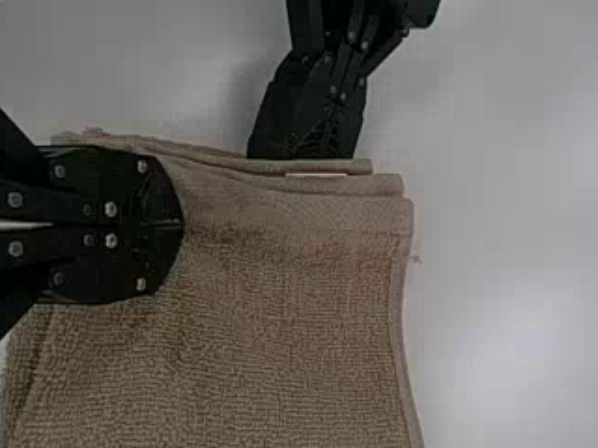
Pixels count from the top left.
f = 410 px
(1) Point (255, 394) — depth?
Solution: 19.6 centimetres.
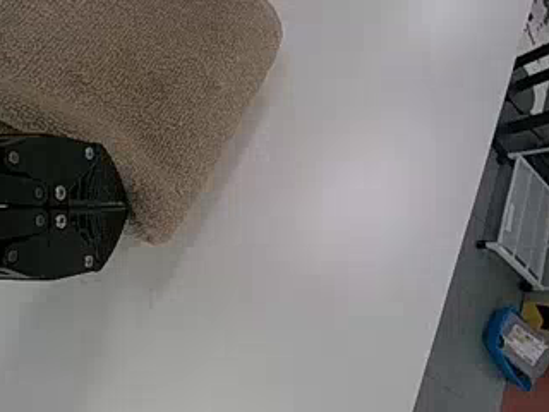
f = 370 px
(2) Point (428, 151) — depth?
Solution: 39.0 centimetres.
